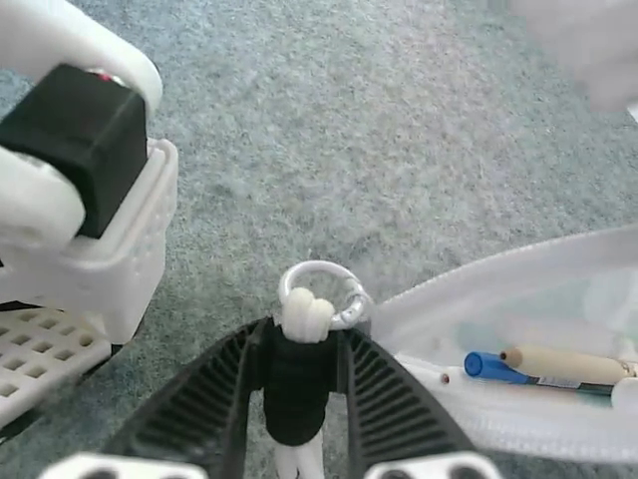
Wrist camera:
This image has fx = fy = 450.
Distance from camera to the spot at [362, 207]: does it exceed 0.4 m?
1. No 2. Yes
1

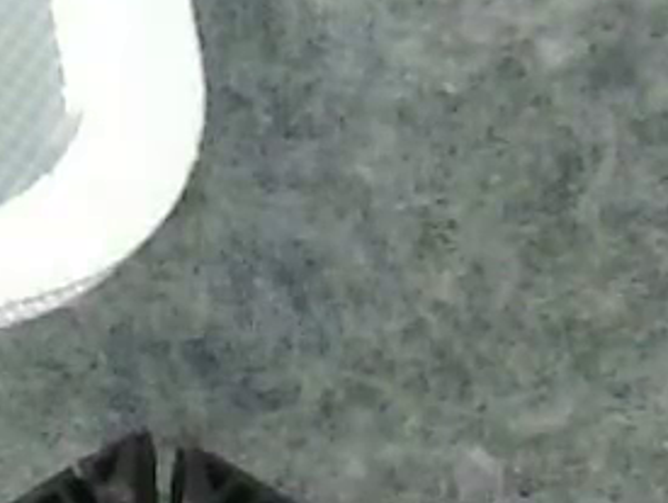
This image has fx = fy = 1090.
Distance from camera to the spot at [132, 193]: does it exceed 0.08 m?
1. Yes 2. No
1

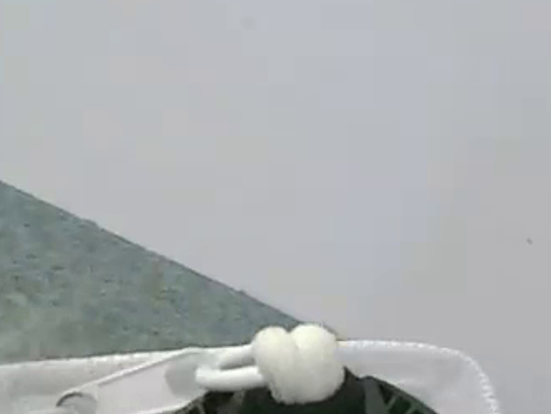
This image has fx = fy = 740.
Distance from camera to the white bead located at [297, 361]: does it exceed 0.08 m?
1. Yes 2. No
1

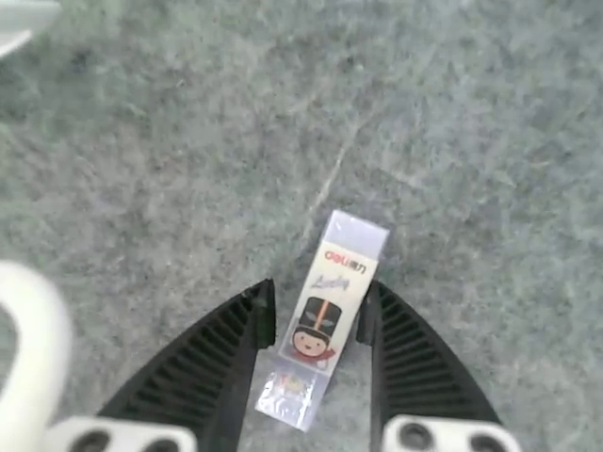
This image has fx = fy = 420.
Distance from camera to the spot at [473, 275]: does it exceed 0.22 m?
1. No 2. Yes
1

